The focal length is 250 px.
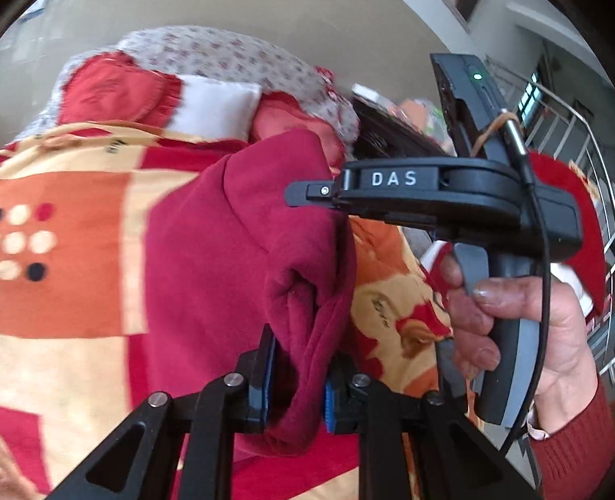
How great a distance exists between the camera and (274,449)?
0.08 meters

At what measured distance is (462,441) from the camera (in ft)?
0.15

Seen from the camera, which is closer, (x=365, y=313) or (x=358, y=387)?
(x=358, y=387)

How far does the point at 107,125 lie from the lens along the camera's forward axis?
329 mm

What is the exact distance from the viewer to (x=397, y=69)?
121.3cm

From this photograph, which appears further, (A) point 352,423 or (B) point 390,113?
(B) point 390,113

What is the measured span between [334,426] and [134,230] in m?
0.28

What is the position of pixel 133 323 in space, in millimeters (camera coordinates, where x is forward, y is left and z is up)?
(191, 169, -69)

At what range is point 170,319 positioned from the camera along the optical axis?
0.14m

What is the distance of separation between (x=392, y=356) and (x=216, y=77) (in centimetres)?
95.0

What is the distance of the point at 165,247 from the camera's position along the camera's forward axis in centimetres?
16.3

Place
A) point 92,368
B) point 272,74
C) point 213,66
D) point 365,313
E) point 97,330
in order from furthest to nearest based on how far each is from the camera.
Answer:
1. point 272,74
2. point 213,66
3. point 365,313
4. point 97,330
5. point 92,368

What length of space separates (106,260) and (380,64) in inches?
65.18

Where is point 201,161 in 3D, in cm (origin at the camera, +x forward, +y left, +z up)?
(37.2, 17.5, 15.3)

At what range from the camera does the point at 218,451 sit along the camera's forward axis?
0.04 m

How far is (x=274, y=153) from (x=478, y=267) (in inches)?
5.85

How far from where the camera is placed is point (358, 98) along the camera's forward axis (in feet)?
4.07
